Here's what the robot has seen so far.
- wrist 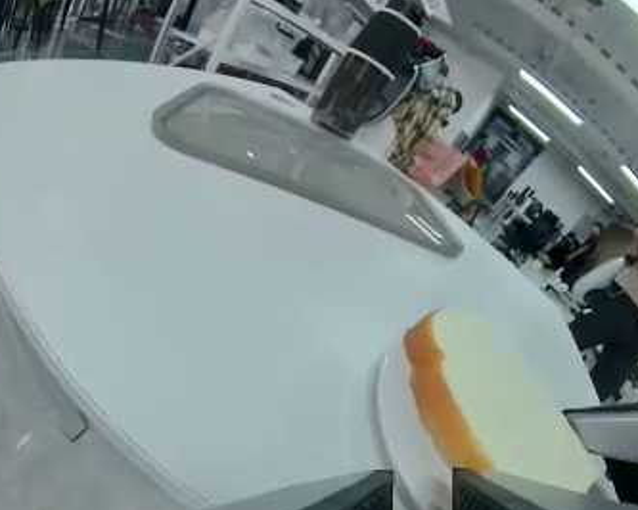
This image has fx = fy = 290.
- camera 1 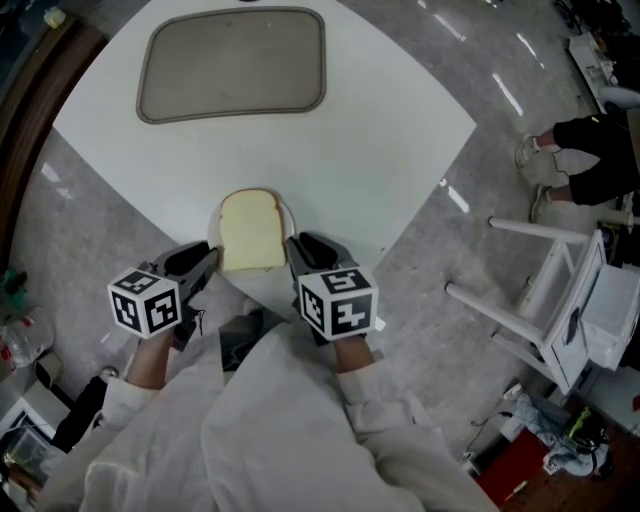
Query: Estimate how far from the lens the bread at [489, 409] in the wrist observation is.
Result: 0.102 m
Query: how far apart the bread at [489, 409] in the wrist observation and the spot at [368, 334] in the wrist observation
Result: 0.084 m
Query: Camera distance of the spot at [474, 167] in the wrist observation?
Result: 2.522 m
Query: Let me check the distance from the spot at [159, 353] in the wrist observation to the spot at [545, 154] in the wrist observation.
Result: 5.946 m
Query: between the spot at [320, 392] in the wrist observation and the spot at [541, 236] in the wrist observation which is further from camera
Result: the spot at [541, 236] in the wrist observation
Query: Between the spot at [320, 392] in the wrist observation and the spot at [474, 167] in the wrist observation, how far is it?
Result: 2.940 m
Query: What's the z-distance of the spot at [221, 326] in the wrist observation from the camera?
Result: 0.134 m
